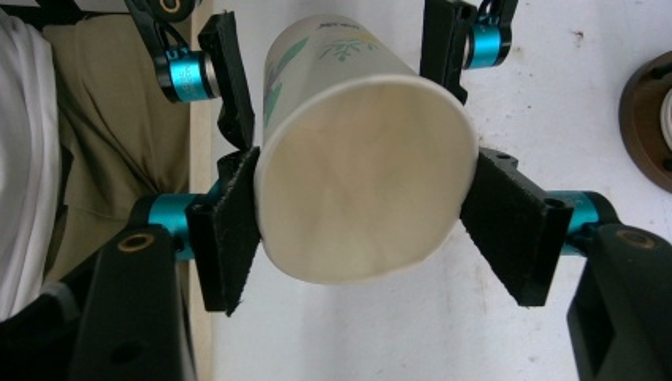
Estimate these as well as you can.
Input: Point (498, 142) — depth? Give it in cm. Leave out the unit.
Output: 23.0
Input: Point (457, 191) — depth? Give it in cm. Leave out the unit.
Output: 9.9
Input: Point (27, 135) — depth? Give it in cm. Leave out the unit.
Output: 26.0
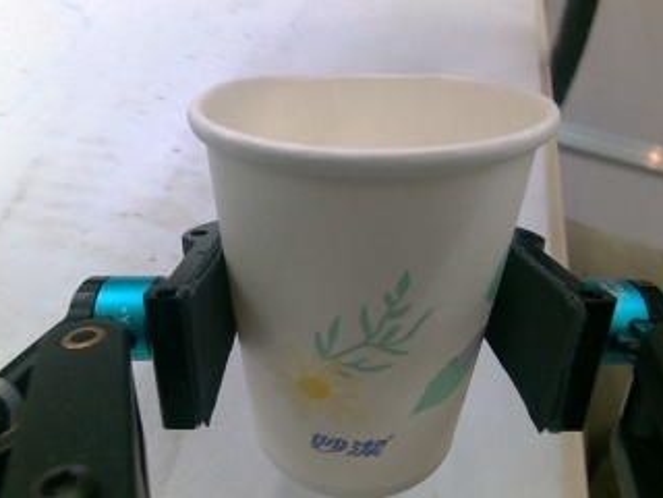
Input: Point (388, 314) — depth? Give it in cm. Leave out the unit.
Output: 7.2
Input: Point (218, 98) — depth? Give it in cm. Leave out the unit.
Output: 8.5
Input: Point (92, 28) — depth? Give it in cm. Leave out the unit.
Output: 29.6
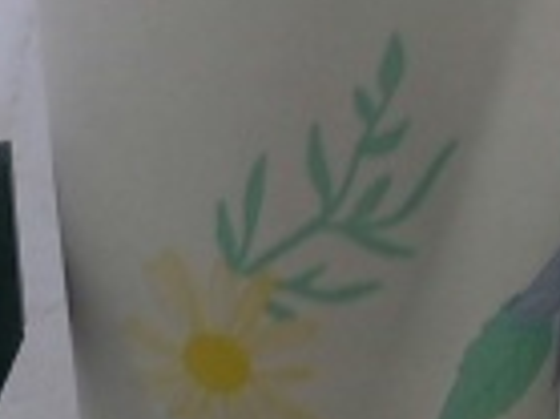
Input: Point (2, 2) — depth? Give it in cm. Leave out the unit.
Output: 22.2
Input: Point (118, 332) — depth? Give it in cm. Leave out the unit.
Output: 6.8
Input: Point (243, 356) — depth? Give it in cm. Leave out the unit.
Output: 6.3
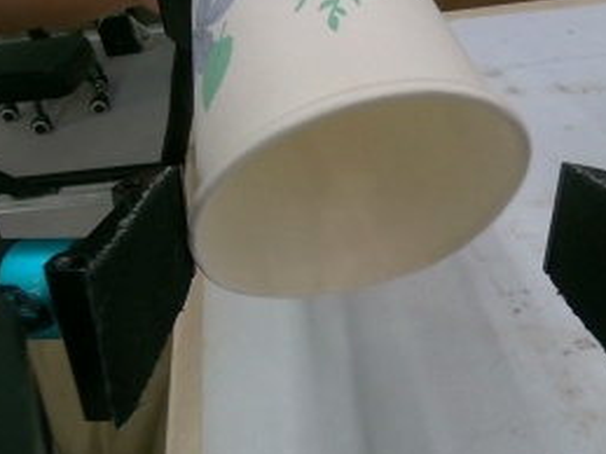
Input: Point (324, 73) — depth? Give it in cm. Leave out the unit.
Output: 7.8
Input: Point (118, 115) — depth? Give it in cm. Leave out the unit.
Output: 198.6
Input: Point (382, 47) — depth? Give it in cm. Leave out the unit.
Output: 7.8
